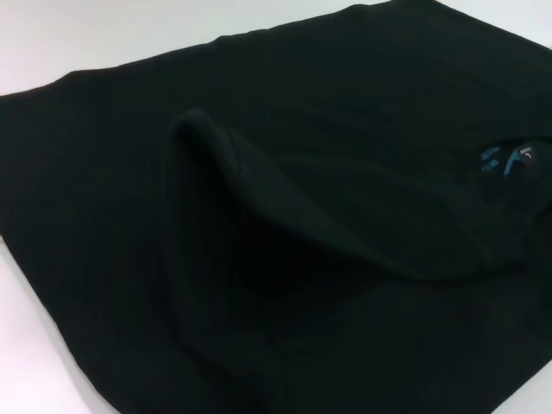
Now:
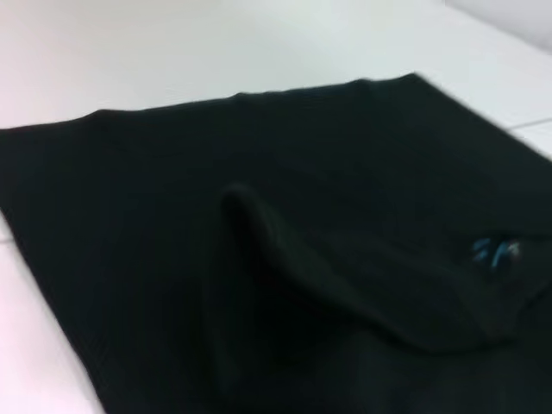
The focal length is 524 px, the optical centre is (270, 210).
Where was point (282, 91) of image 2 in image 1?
[268, 29]
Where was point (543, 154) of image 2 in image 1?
out of view
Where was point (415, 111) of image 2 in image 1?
[417, 30]
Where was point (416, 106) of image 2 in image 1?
[418, 25]
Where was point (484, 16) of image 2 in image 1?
out of view
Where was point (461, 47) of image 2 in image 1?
out of view
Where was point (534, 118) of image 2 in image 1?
out of view
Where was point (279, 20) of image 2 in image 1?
out of view
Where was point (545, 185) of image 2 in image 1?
out of view
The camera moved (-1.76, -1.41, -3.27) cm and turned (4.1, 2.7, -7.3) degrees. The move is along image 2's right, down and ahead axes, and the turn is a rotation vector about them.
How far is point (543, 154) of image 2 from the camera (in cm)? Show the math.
Match in image 1: out of view, so can't triangulate
Depth by eye: about 55.7 cm
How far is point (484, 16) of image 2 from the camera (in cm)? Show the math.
Match in image 1: out of view, so can't triangulate
Depth by eye: about 98.2 cm
